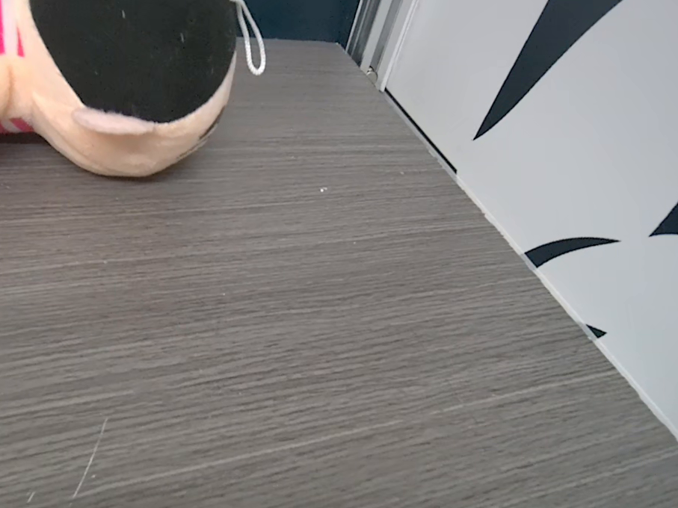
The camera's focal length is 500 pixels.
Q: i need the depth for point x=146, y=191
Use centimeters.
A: I'd say 25.3 centimeters.
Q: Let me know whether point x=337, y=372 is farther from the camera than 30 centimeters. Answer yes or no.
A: No
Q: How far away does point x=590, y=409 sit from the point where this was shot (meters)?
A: Somewhere near 0.243 meters.
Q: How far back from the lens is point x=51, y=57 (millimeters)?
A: 202 millimeters or so.
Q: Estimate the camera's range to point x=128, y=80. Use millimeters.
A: 201 millimeters.
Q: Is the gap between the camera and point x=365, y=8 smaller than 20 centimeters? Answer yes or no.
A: No
